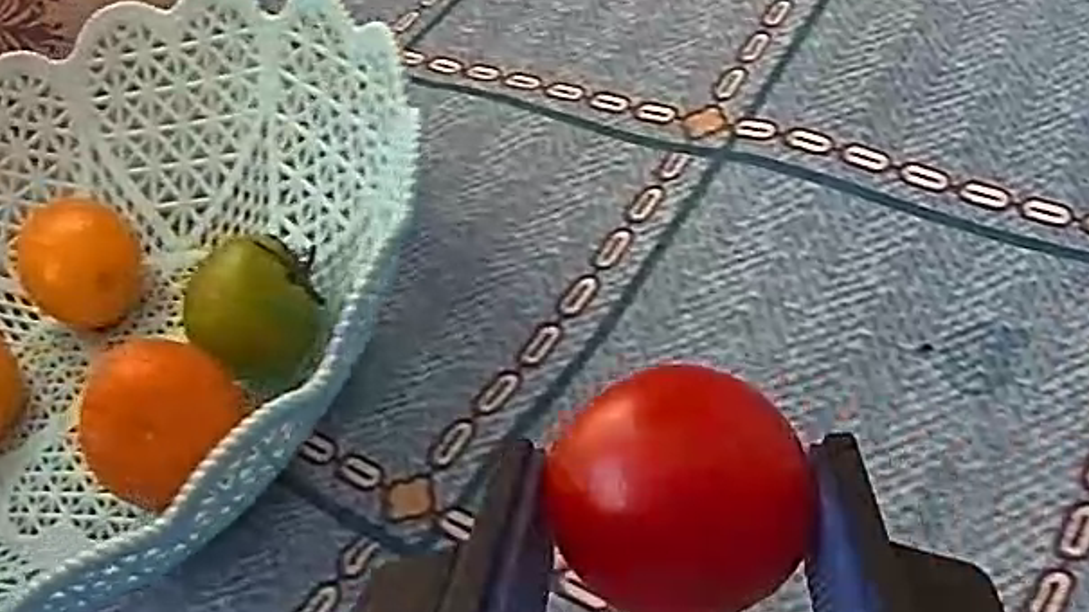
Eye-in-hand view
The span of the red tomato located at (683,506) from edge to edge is 3 centimetres.
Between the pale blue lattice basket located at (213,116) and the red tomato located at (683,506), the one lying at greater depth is the pale blue lattice basket.
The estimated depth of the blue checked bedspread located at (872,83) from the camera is 30 centimetres.
